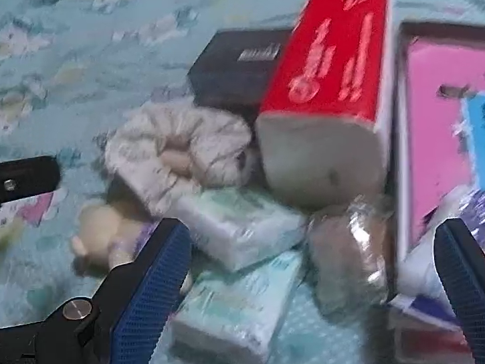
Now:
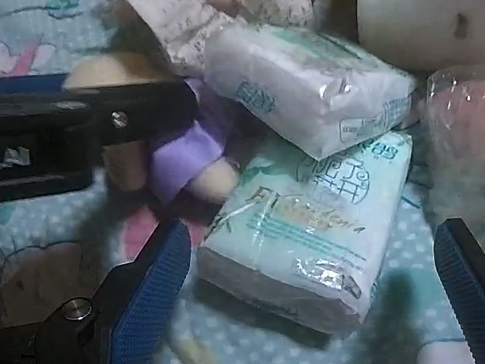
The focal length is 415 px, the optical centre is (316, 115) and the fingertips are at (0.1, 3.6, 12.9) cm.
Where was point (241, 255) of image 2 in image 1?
[195, 324]
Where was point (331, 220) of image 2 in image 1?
[244, 304]
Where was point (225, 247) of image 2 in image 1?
[186, 320]
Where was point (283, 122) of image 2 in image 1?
[213, 251]
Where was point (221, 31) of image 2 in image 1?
[178, 197]
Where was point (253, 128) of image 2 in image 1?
[201, 252]
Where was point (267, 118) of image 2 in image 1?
[205, 248]
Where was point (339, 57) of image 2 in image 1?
[247, 211]
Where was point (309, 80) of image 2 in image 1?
[225, 229]
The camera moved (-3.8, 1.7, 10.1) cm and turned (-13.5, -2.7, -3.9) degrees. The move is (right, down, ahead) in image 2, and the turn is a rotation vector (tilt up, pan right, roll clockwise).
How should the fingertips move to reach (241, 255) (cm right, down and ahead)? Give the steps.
Same point in image 1: (195, 324)
Lens distortion: too large to triangulate
Estimated depth ≈ 11.2 cm
Right of the camera ≈ -2.1 cm
Down from the camera ≈ 4.0 cm
From the fingertips = (right, down, depth) − fingertips = (-2.1, 4.0, 11.2) − (0.1, 3.6, 12.9) = (-2.2, 0.4, -1.7) cm
Would the fingertips close on that exact spot? maybe
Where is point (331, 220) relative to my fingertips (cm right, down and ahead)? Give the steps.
Same point in image 1: (244, 304)
Lens distortion: too large to triangulate
Estimated depth ≈ 12.3 cm
Right of the camera = (x − centre x) × depth ÷ focal length = (331 − 316) × 12.3 ÷ 415 = 0.4 cm
Down from the camera = (y − centre y) × depth ÷ focal length = (220 − 115) × 12.3 ÷ 415 = 3.1 cm
From the fingertips = (right, down, depth) − fingertips = (0.4, 3.1, 12.3) − (0.1, 3.6, 12.9) = (0.3, -0.5, -0.6) cm
Would the fingertips close on that exact spot? yes
